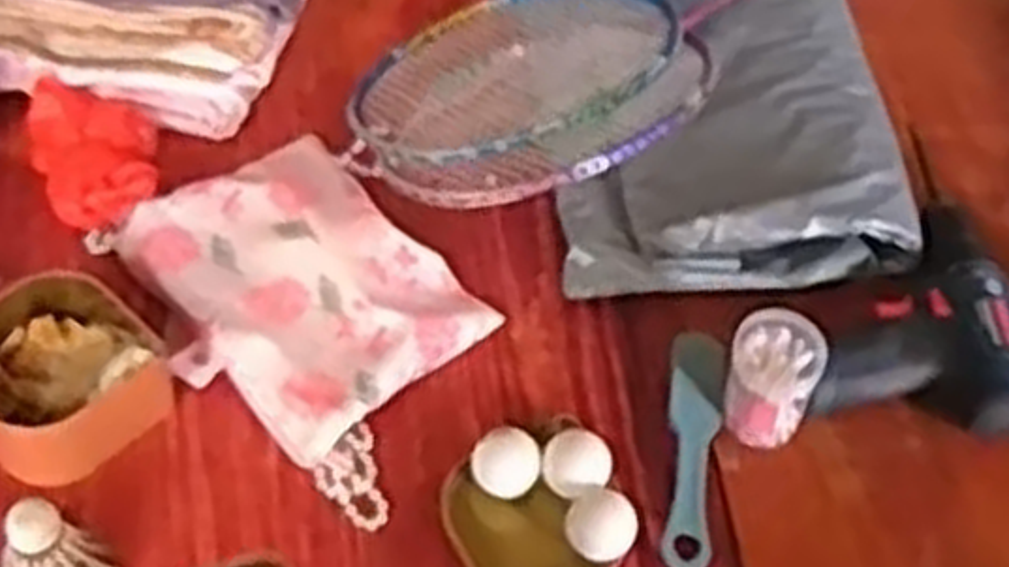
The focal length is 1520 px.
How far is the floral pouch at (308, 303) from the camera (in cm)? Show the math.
Edges: (159, 195), (382, 408)
Real size ≈ 19.2 cm
Size in the image = √((382 - 159)² + (408 - 195)²) = 308 px
Distance = focal length × real size / size in the image = 1520 × 19.2 / 308 = 94.8 cm
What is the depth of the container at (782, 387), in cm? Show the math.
Edges: (774, 307), (774, 449)
Real size ≈ 8.5 cm
Size in the image = 449 - 307 = 142 px
Distance = focal length × real size / size in the image = 1520 × 8.5 / 142 = 91.0 cm
